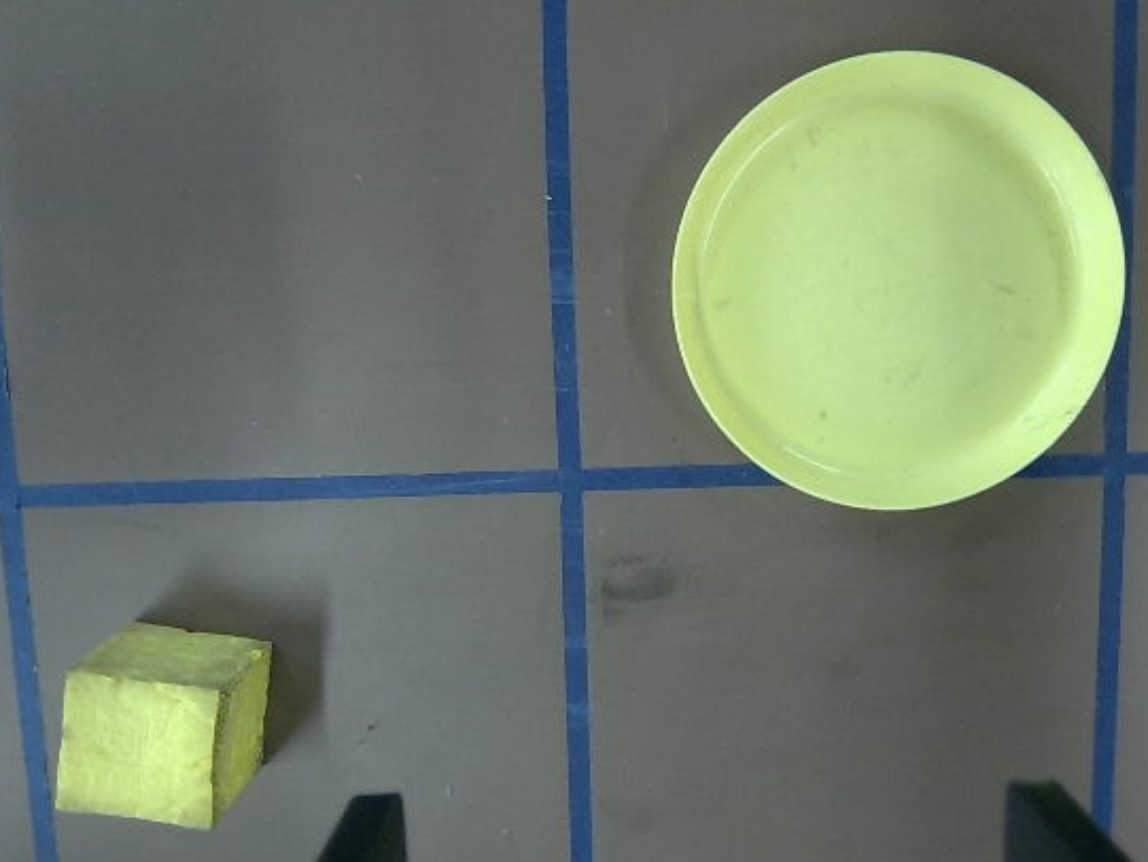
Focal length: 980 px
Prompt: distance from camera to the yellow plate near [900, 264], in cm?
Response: I'd say 41.3 cm.

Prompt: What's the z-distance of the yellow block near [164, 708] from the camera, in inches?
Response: Depth: 14.8 in.

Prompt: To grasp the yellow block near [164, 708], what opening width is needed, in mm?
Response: Probably around 79 mm.

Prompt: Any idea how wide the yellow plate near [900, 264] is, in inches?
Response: Maybe 7.3 in.

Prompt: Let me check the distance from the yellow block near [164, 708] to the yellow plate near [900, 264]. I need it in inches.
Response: I get 13.5 in.

